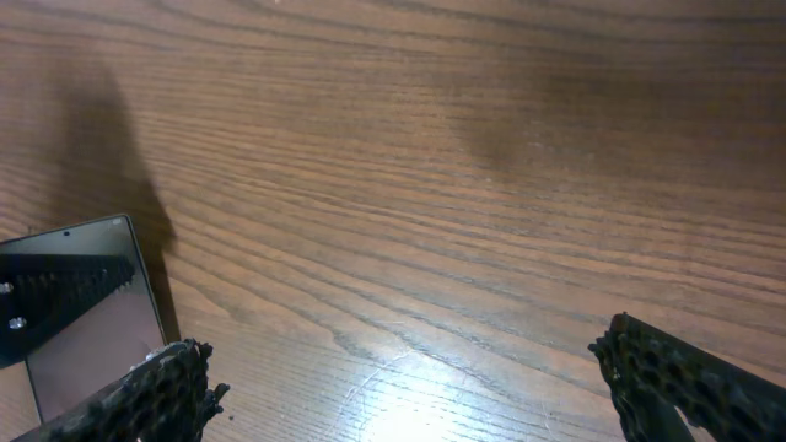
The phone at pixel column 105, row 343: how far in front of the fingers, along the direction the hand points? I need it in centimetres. 14
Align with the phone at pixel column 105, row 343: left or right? left
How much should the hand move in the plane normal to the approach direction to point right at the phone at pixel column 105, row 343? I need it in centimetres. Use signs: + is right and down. -20, 13
